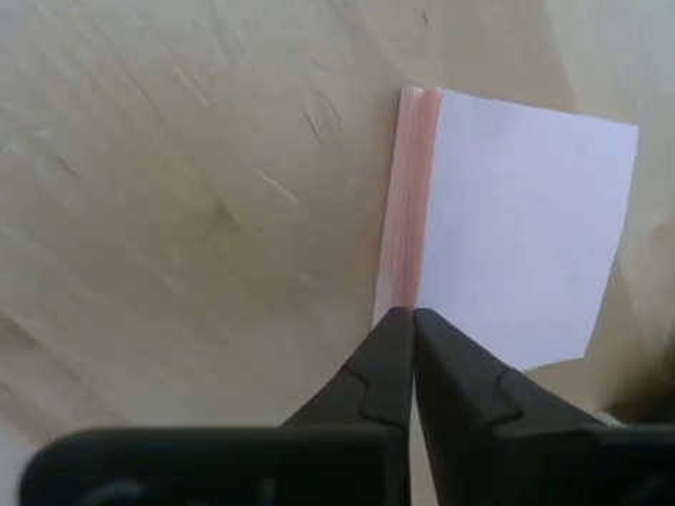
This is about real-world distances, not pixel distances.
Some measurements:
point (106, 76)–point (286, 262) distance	0.051 m
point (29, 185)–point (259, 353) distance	0.059 m
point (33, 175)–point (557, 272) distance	0.129 m
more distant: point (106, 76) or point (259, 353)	point (259, 353)
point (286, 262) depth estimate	0.111 m
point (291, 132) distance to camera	0.103 m
